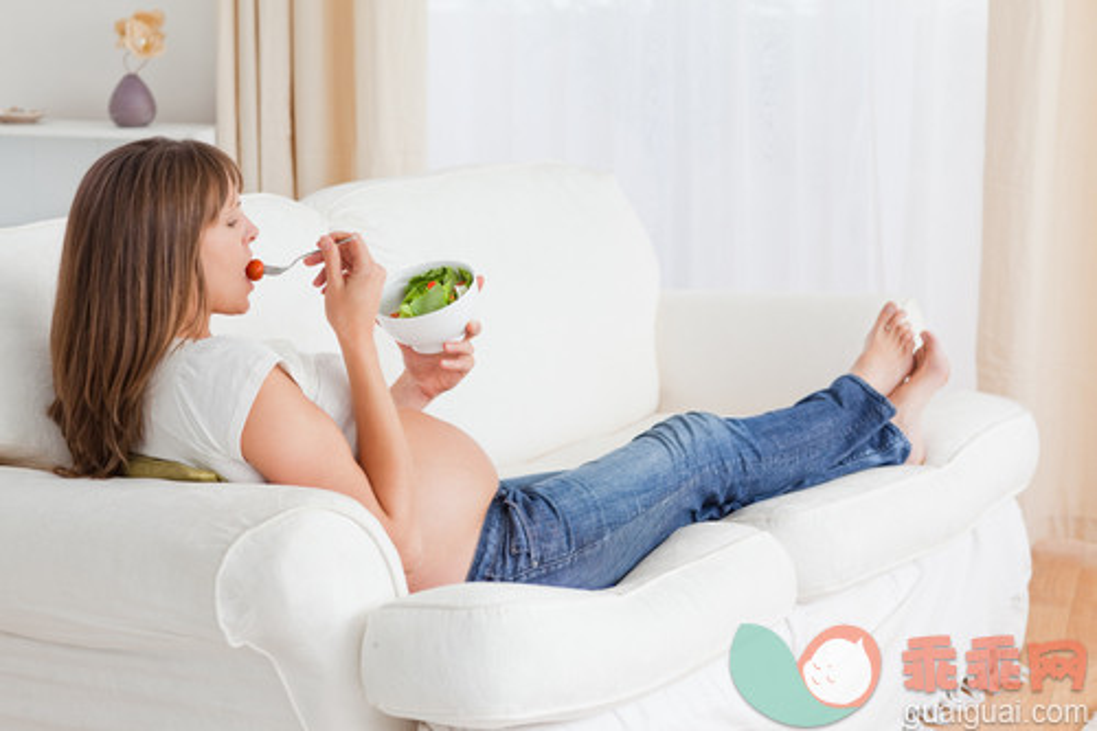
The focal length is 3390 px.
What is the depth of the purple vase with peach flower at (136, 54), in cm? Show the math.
Edges: (141, 10), (133, 128)
True size ~ 24.8 cm
Size in the image = sqrt((141 - 133)**2 + (128 - 10)**2) = 118 px
Distance from the camera = focal length * true size / size in the image = 3390 * 24.8 / 118 = 712.5 cm
